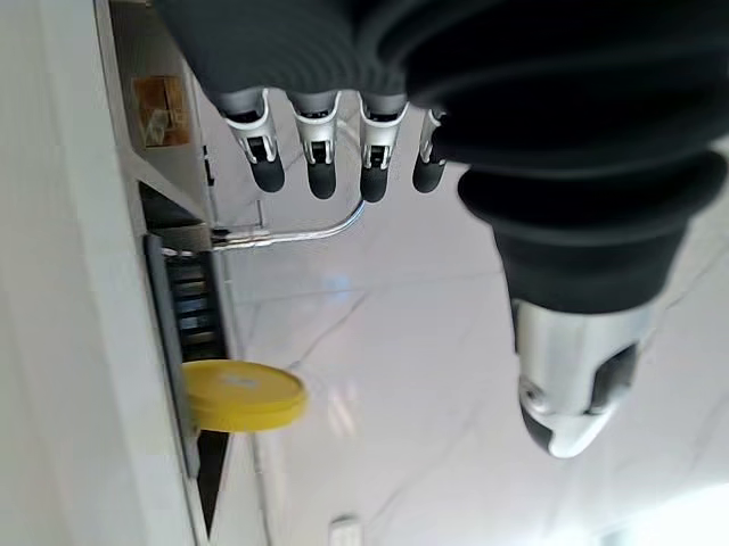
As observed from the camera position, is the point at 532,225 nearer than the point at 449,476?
Yes

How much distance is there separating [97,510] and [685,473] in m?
1.431

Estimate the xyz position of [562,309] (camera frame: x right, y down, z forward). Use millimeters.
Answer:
(41, 3, 77)

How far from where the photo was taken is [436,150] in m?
0.062

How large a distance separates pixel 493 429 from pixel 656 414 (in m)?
0.500

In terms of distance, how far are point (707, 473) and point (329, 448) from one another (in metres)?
1.183

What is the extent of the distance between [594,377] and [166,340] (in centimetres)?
30.1

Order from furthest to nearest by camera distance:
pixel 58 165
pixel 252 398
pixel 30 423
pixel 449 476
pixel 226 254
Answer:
pixel 449 476, pixel 226 254, pixel 252 398, pixel 58 165, pixel 30 423

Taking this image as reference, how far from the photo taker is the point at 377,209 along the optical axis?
797 millimetres

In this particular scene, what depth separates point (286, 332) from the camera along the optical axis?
76.4 centimetres

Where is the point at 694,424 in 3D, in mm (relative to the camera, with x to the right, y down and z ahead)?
(942, 384, 1041)

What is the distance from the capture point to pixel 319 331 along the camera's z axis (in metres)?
0.781

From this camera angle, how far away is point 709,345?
1.017m

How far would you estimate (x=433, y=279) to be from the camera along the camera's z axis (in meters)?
0.837

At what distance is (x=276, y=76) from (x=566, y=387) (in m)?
0.115

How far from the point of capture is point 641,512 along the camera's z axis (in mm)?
1022

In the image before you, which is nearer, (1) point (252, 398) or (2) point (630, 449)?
(1) point (252, 398)

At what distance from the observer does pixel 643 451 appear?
0.997 meters

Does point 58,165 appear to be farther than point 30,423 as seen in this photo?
Yes

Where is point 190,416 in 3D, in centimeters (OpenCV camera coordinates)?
(-16.8, 11.3, 32.9)

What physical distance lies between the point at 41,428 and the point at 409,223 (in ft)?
2.367

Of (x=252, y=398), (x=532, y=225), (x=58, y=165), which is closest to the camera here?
(x=532, y=225)

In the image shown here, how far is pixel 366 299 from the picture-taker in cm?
80.2
